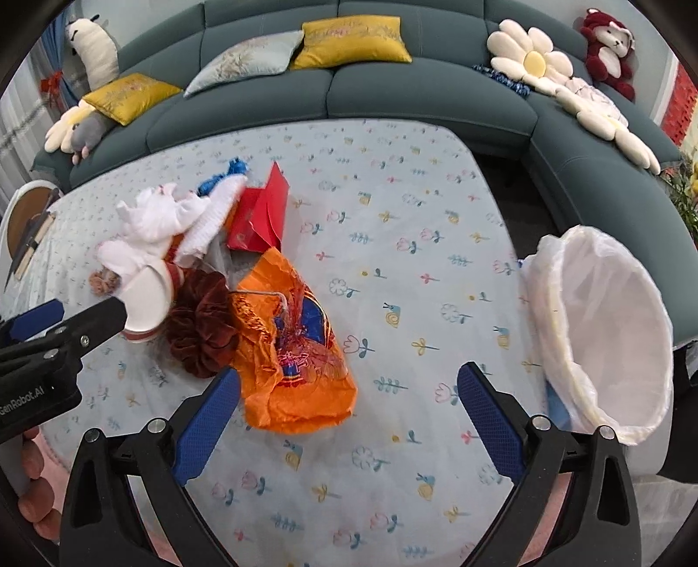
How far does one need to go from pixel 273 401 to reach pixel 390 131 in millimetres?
401

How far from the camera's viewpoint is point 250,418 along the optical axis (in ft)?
0.493

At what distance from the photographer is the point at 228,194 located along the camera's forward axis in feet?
0.706

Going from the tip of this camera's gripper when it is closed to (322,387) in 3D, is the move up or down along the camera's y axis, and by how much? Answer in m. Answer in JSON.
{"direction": "down", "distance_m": 0.024}

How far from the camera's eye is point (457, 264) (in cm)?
24.0

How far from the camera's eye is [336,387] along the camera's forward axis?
162 mm

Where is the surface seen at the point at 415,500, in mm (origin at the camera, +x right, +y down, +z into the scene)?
(45, 146, 147)

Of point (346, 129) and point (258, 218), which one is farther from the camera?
point (346, 129)

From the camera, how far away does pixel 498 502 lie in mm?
137

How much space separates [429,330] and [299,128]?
1.239 ft

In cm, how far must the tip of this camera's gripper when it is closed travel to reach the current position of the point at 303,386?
6.1

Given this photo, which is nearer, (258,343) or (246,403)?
(246,403)

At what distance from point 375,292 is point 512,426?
17.0 centimetres

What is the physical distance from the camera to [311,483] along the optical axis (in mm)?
156

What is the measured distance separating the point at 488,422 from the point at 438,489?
0.118 metres

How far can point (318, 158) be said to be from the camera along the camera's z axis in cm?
33.1

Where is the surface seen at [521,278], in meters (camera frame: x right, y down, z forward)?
(0.168, -0.015, 0.229)

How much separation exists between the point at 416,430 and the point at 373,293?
116 millimetres

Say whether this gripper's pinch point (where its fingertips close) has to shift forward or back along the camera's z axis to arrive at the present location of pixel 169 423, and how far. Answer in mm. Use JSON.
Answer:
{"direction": "back", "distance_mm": 64}

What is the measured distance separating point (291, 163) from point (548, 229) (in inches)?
39.20

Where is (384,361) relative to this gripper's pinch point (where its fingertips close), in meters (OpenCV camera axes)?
(0.024, 0.014, 0.070)

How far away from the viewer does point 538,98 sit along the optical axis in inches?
25.25

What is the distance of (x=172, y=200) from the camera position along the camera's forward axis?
211 mm

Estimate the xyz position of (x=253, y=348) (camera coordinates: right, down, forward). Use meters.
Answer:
(-0.075, 0.042, 0.199)

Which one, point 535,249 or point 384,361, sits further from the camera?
point 535,249

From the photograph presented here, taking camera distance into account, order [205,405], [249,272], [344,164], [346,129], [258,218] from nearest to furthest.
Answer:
[205,405]
[258,218]
[249,272]
[344,164]
[346,129]

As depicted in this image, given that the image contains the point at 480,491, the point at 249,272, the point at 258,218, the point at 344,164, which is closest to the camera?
the point at 480,491
